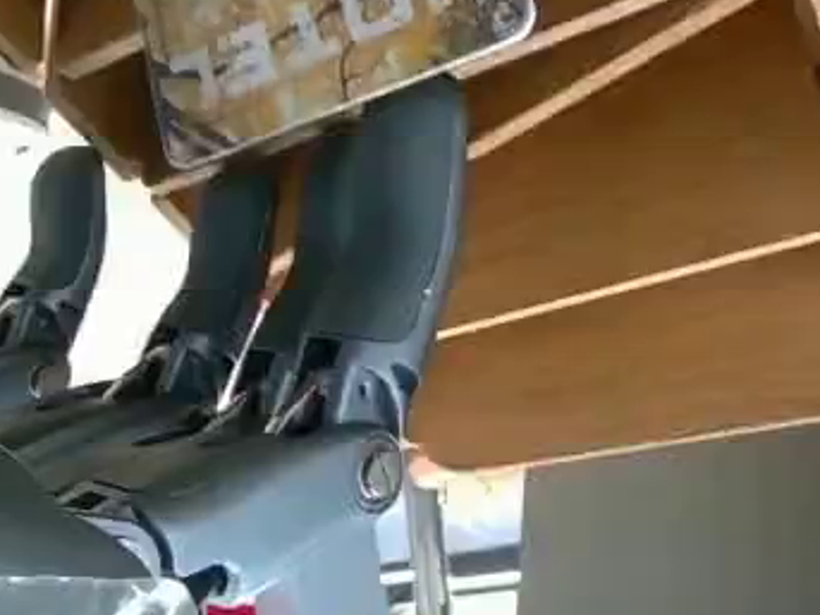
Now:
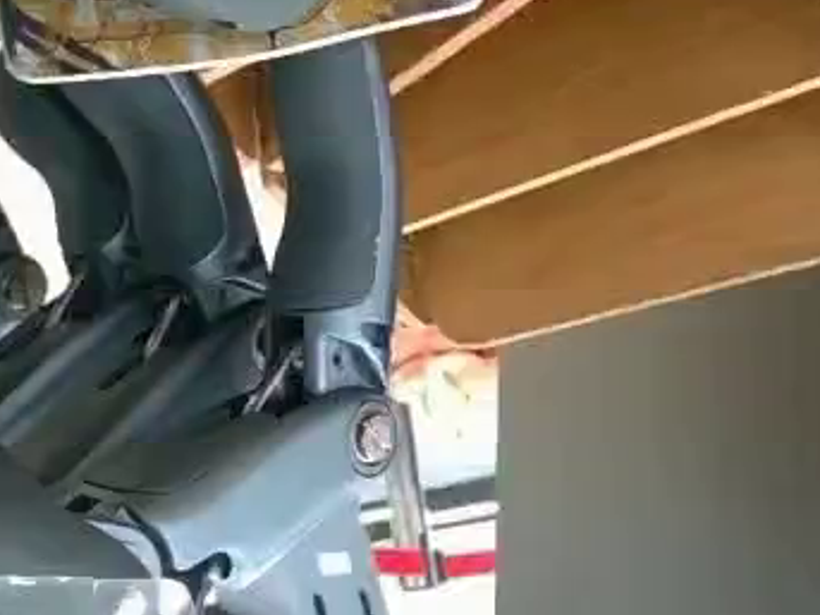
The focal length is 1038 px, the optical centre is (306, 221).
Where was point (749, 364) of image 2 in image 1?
[767, 504]
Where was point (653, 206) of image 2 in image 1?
[667, 340]
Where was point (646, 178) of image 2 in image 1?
[662, 308]
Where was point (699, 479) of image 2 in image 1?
out of view
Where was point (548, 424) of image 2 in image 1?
[550, 546]
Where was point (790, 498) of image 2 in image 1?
out of view
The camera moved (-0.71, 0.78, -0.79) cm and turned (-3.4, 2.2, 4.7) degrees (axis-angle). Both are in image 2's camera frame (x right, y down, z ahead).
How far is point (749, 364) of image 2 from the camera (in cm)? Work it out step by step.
Match in image 1: (767, 504)
Lens distortion: small
Corrected for the turn = (767, 504) rotated by (3.4, -2.2, -4.7) degrees = (733, 399)
Parallax in y = 399 - 364 = 35 px
Pixels from centre = 399 - 221 = 178 px
Depth = (focal length · move down - pixels from centre · move ahead) / parallax = (1038 · 0.78 - 178 · (-0.79)) / 35 = (809.64 - (-140.62)) / 35 = 950.26 / 35 = 27.2 cm
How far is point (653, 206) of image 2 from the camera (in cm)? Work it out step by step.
Match in image 1: (667, 340)
Lens distortion: small
Corrected for the turn = (667, 340) rotated by (3.4, -2.2, -4.7) degrees = (627, 249)
Parallax in y = 249 - 206 = 43 px
Pixels from centre = 249 - 221 = 28 px
Depth = (focal length · move down - pixels from centre · move ahead) / parallax = (1038 · 0.78 - 28 · (-0.79)) / 43 = (809.64 - (-22.12)) / 43 = 831.76 / 43 = 19.3 cm
